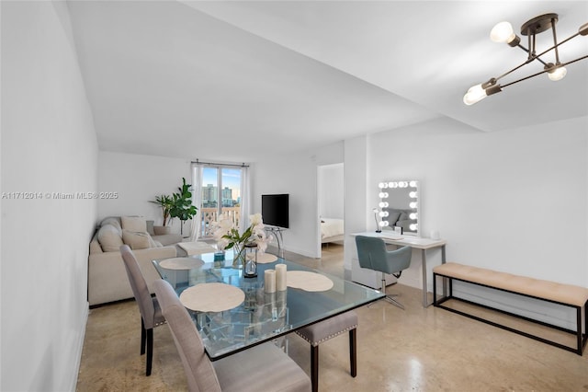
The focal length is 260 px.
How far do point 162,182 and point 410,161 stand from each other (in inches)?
229

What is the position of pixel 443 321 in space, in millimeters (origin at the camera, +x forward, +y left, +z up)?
(2732, -1596, -1341)

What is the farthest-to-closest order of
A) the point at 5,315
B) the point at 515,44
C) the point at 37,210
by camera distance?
1. the point at 515,44
2. the point at 37,210
3. the point at 5,315

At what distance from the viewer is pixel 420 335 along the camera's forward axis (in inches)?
96.6

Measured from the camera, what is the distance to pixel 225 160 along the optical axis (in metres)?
7.27

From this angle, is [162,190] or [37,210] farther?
[162,190]

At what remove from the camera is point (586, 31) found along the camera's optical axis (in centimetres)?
112

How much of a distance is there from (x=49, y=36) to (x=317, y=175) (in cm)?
462

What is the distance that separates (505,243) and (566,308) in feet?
2.47

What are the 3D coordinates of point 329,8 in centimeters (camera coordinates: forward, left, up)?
(115, -16, 84)

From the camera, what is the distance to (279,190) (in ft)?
21.6

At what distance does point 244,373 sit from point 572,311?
10.7ft

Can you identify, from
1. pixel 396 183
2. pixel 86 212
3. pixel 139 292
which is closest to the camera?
pixel 139 292

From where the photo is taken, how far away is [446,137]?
346 centimetres

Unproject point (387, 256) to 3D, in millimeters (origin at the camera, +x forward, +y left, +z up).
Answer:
(3004, -1096, -707)

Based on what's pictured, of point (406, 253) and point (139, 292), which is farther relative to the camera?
point (406, 253)

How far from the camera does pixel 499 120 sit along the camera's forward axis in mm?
2643

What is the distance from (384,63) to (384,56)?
0.22 feet

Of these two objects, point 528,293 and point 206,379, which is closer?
point 206,379

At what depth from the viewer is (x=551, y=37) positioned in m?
1.37

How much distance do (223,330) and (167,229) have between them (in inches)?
212

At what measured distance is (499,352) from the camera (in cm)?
218

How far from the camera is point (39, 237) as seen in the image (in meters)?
1.01
